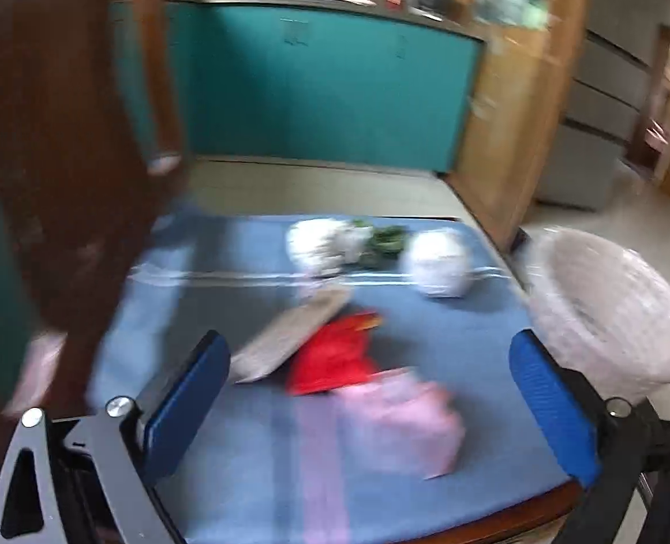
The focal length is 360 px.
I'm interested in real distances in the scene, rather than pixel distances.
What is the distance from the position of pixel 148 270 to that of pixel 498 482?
0.385 metres

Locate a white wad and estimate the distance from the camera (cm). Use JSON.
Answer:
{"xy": [440, 262], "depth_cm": 32.9}

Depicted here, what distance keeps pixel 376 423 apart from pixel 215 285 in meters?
0.226

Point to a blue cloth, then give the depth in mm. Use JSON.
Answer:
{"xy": [243, 469], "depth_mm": 212}

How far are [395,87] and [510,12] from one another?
64.9 centimetres

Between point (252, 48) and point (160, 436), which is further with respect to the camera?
point (252, 48)

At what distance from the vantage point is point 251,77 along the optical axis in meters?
1.323

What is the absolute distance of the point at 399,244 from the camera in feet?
1.357

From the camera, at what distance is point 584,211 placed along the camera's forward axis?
5.693 feet

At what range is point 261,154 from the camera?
5.124 ft

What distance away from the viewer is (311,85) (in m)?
1.375

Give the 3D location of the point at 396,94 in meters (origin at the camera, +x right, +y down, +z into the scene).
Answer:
(0.264, -0.789, 1.426)

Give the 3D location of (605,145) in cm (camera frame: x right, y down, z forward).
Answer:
(146.7, -66.0, 142.6)

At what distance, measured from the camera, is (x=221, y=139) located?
1488mm

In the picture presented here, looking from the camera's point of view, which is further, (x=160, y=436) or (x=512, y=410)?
(x=512, y=410)

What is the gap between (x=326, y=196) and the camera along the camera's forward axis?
1431 millimetres

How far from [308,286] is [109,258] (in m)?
0.201

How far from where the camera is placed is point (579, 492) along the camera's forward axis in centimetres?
19.3

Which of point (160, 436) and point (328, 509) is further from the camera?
point (328, 509)
